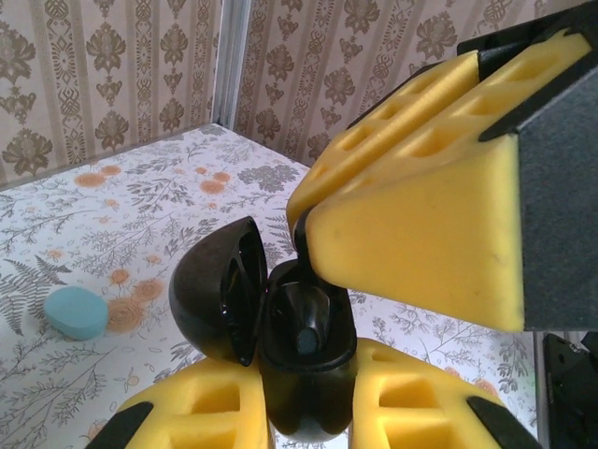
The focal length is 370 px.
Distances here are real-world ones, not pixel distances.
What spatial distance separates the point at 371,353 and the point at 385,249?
0.085ft

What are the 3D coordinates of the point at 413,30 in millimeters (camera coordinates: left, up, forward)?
(-191, 333, 619)

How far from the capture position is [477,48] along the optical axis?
0.102m

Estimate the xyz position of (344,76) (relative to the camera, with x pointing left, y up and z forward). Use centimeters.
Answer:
(-8.2, 29.0, 70.8)

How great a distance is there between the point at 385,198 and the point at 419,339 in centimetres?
43.7

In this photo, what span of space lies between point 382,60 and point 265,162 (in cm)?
28.9

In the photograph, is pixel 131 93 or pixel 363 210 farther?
pixel 131 93

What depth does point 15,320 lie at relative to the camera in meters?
0.346

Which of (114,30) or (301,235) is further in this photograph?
(114,30)

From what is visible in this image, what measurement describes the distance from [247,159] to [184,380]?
681 mm

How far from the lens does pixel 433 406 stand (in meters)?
0.063

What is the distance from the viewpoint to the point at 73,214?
48.0 cm

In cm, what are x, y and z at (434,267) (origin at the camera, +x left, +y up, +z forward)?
(-2.3, -0.7, 6.2)

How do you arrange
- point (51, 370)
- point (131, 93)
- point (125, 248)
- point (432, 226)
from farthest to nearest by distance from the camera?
1. point (131, 93)
2. point (125, 248)
3. point (51, 370)
4. point (432, 226)

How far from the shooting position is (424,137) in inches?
2.77

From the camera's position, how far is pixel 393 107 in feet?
0.319

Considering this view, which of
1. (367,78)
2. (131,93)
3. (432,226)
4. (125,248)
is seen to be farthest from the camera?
(367,78)

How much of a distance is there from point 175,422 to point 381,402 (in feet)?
0.121

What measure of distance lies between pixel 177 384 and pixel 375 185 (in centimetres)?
5.1

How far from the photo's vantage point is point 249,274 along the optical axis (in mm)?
95

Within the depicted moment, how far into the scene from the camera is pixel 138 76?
63.6 cm

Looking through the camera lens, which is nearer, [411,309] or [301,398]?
[301,398]

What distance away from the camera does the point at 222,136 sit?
77.9cm
